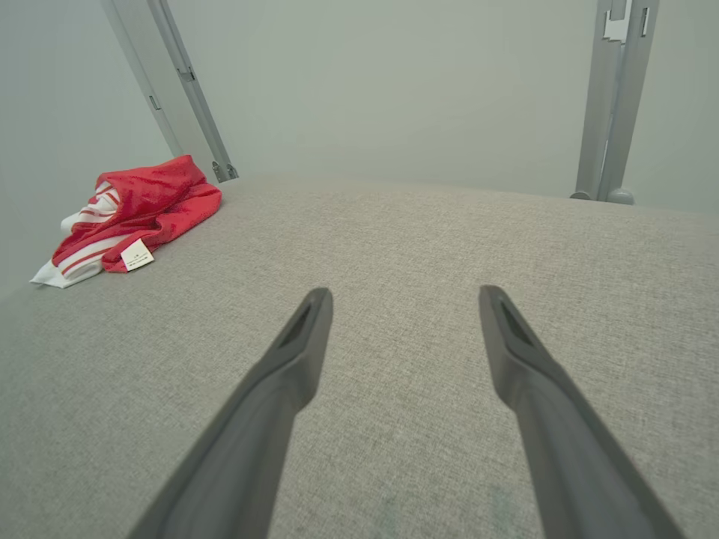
(1) depth of point (346, 51) relative to point (473, 419), how much more
A rough figure will do. Use a full sentence.
Solution: The depth of point (346, 51) exceeds that of point (473, 419) by 20 inches.
(2) From where this photo was taken, how far away is point (198, 379)? A rough figure will do. Use a full sentence.
Solution: Point (198, 379) is at a depth of 10 inches.
(3) Answer this for the image: point (288, 37) closer to the camera than point (282, 367)? Answer yes or no.
Solution: no
